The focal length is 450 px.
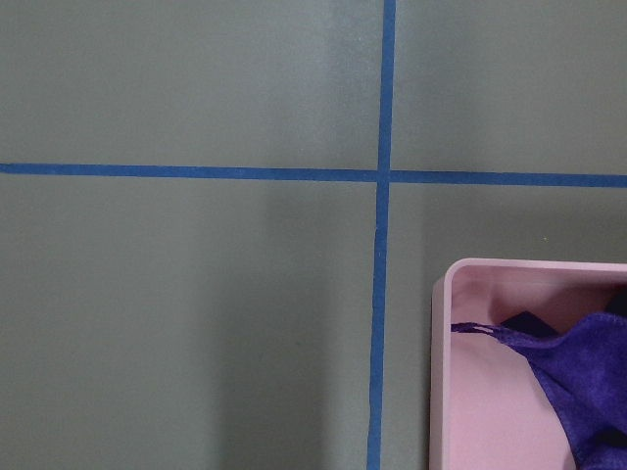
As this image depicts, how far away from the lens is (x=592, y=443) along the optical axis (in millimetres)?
323

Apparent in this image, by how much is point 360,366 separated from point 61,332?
0.25 meters

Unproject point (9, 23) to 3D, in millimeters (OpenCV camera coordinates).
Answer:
(-283, -194, 417)

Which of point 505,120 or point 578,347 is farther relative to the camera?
point 505,120

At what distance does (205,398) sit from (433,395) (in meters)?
0.18

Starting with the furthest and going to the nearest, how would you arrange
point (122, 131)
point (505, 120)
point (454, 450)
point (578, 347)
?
1. point (122, 131)
2. point (505, 120)
3. point (454, 450)
4. point (578, 347)

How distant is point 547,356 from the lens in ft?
1.04

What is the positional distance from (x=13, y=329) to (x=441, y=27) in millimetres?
443

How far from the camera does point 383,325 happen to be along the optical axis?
35.6 centimetres

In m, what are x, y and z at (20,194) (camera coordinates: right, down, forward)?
(-0.260, -0.035, 0.399)

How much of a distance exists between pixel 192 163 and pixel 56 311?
17.2 cm

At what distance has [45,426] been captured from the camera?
375 millimetres

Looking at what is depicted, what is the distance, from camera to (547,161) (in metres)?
0.36

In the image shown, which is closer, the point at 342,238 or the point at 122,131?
the point at 342,238

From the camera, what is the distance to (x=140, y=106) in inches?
15.54

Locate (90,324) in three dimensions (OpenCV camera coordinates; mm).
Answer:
(-188, 77, 380)

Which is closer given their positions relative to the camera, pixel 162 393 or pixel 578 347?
pixel 578 347

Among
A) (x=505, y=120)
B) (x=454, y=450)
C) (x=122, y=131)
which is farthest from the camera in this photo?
(x=122, y=131)

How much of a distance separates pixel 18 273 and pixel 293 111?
0.906ft

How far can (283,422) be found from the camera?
357 mm

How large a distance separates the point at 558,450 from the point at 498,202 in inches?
7.47

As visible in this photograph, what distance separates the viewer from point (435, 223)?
36.0 cm

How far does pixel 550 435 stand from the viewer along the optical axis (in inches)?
13.13
